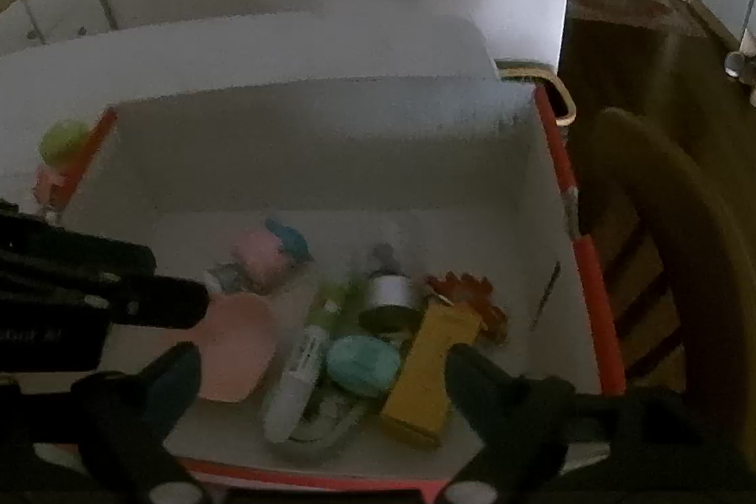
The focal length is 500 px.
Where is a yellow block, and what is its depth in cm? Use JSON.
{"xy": [415, 408], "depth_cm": 22.7}
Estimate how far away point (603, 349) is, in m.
0.158
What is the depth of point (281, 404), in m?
0.243
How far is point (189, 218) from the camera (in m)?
0.372
